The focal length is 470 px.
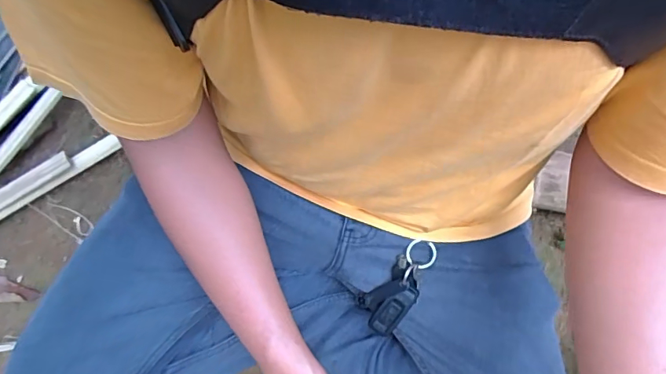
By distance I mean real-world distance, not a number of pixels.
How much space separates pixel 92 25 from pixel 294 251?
313 millimetres

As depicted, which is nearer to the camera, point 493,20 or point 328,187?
point 493,20

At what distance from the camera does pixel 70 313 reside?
0.468m

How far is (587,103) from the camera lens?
0.274 meters

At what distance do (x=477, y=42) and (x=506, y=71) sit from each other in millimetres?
29

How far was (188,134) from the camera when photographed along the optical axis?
0.399 metres

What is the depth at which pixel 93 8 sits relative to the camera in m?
0.272

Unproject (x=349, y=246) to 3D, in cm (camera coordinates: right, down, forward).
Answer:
(1.7, 6.4, 50.6)

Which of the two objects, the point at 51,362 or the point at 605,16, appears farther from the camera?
the point at 51,362

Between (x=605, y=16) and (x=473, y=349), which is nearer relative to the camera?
(x=605, y=16)

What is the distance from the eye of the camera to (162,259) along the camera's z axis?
0.484 metres

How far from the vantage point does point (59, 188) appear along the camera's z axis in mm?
789

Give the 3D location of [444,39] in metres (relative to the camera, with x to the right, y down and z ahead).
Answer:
(0.055, -0.072, 0.229)

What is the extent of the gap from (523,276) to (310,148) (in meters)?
0.317

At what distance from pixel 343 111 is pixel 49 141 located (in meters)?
0.722

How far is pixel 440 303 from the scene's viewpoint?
0.523 metres

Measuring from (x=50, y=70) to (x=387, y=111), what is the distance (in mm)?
256

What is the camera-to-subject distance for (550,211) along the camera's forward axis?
0.782 metres

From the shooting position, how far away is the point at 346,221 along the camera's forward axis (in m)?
0.498

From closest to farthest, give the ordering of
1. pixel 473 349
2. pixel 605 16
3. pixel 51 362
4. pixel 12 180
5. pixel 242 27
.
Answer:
1. pixel 605 16
2. pixel 242 27
3. pixel 51 362
4. pixel 473 349
5. pixel 12 180

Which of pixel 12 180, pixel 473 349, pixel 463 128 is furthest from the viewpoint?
pixel 12 180

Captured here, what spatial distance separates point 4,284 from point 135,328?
46.3 centimetres

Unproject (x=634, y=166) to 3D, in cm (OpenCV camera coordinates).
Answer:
(20.1, -1.4, 31.2)
